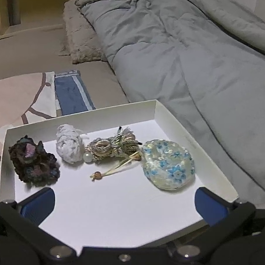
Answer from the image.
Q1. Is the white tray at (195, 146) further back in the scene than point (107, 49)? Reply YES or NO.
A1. NO

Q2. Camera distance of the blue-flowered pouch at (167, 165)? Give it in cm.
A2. 33.8 cm

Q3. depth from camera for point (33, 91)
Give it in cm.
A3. 53.0 cm

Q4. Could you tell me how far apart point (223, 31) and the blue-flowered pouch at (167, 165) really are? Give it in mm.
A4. 529 mm

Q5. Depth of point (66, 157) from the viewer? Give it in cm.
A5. 34.2 cm

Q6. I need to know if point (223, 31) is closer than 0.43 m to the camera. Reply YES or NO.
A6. NO

